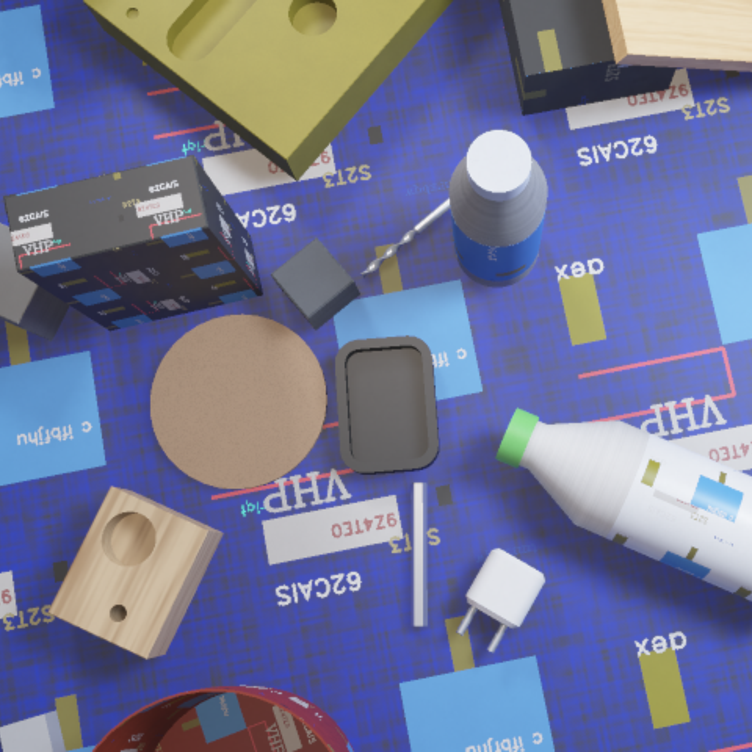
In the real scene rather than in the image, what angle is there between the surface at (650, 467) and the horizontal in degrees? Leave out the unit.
20
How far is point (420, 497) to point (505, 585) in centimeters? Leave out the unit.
7
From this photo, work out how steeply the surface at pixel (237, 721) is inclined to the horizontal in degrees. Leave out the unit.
0
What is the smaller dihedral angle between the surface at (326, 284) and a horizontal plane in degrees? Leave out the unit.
0
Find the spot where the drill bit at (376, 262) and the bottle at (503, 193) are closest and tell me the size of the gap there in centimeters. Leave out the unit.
1
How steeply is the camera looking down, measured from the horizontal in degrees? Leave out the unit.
79
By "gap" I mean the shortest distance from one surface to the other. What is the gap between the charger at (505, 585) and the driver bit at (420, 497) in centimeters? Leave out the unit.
2
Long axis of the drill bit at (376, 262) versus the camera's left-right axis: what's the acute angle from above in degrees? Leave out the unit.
40
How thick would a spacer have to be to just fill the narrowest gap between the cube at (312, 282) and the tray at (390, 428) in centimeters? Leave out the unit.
2
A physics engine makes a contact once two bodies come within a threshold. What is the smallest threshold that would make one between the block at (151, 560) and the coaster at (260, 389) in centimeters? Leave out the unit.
2
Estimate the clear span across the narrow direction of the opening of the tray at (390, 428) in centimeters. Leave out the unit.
4
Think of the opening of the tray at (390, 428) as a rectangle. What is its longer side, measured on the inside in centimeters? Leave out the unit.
6
